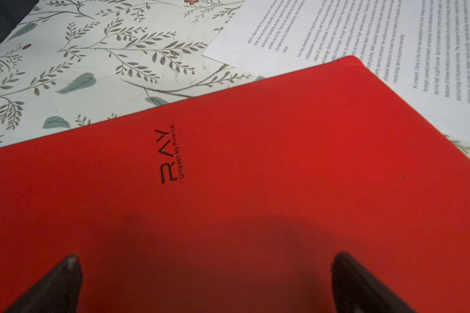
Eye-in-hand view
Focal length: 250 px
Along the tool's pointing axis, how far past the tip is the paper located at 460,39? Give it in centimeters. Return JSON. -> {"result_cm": 14.9}
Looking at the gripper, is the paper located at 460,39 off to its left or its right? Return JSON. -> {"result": "right"}
